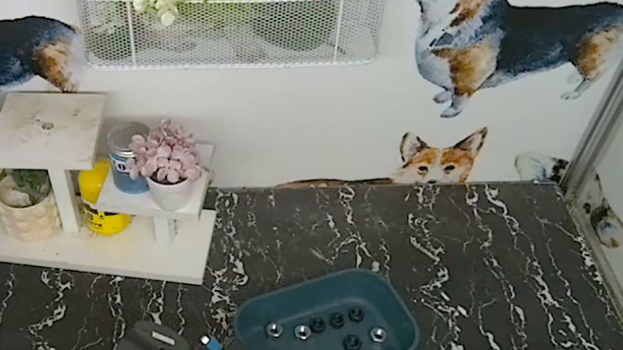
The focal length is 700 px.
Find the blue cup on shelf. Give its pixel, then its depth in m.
(120, 135), 0.985 m
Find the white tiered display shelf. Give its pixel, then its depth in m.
(46, 198), 1.108 m
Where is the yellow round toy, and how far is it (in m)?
(92, 181), 1.065 m
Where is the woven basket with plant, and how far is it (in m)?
(28, 210), 1.106 m
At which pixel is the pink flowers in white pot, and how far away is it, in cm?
(167, 157), 91.5 cm
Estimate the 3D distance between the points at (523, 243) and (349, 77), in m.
0.403
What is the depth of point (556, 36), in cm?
106.4
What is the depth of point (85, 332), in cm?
106.1
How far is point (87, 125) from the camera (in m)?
1.012
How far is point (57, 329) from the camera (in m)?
1.066
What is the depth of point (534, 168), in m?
1.272
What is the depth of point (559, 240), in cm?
117.7
